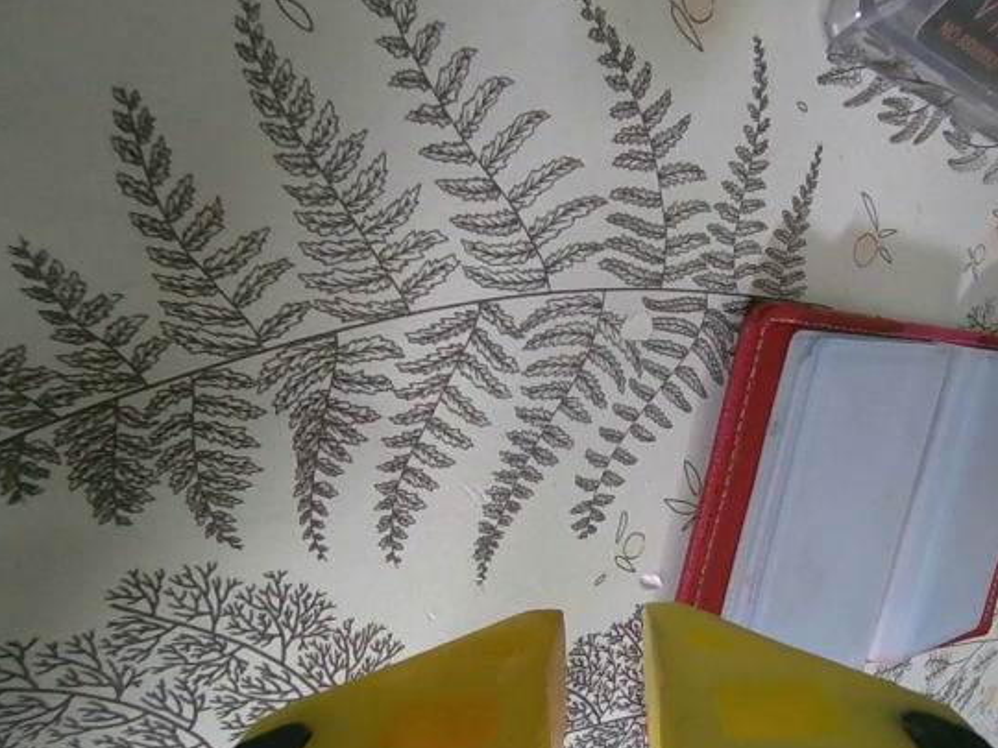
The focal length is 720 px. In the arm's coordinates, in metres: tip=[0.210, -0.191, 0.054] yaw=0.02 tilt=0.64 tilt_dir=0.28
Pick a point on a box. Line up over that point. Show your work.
Box: pixel (884, 34)
Going straight down, the gripper lands at: (464, 520)
Gap right in the picture ~ 0.097 m
Gap up in the picture ~ 0.084 m
Picture right, in the arm's axes = (cos(yaw), sin(yaw)) = (cos(0.02), sin(0.02)) = (1.000, 0.020)
Picture up, in the arm's axes = (-sin(yaw), cos(yaw)) = (-0.020, 1.000)
Move = gap right * picture right + gap up * picture up = 0.097 * (1.000, 0.020) + 0.084 * (-0.020, 1.000) = (0.095, 0.086) m
New position = tip + move = (0.210, -0.191) + (0.095, 0.086) = (0.305, -0.105) m
Length of the move = sqrt(0.095**2 + 0.086**2) = 0.128 m
Lined up already (within 0.02 m)? 0.128 >= 0.02, so no
